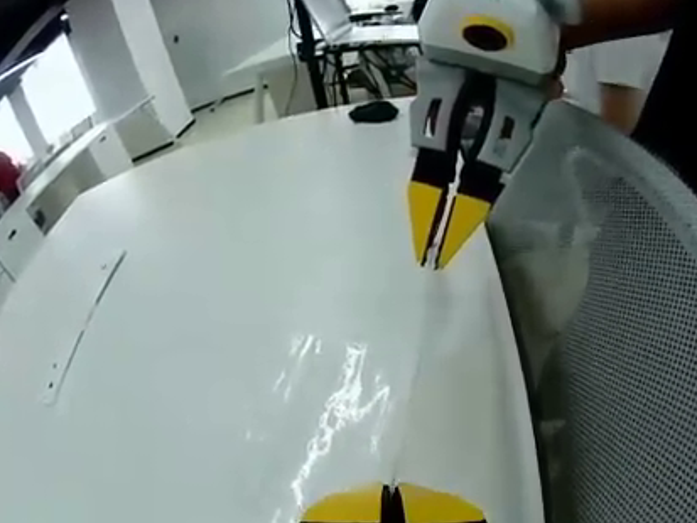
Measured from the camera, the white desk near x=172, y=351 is thirty-six centimetres away.
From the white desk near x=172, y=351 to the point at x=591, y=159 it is forty-seven centimetres.
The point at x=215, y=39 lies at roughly three hundred thirty-four centimetres from the camera.
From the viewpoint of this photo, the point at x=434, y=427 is twenty-four centimetres away.
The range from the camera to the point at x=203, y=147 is eighty-four centimetres.
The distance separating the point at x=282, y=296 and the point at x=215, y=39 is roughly four hundred twenty-one centimetres.
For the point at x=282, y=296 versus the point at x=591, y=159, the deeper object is the point at x=282, y=296.
